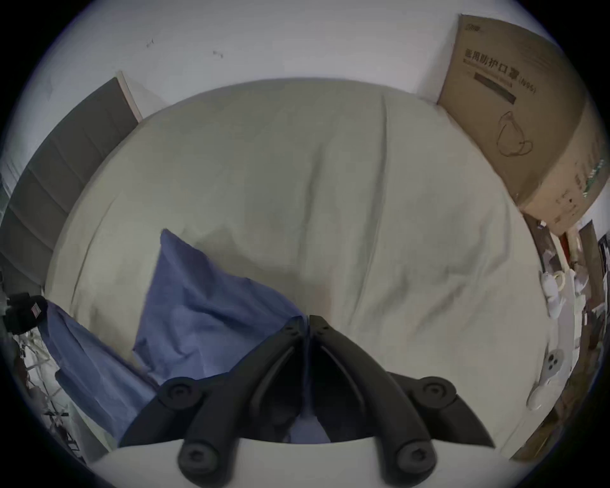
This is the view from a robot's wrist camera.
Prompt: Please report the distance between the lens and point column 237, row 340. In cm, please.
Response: 14.1 centimeters

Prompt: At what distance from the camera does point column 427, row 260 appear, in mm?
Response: 169 millimeters

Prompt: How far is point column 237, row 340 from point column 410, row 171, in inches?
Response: 12.2 inches

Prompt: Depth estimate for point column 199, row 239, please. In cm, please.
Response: 18.9 centimeters

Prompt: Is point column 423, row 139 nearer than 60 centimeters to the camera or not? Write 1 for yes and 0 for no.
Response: 1

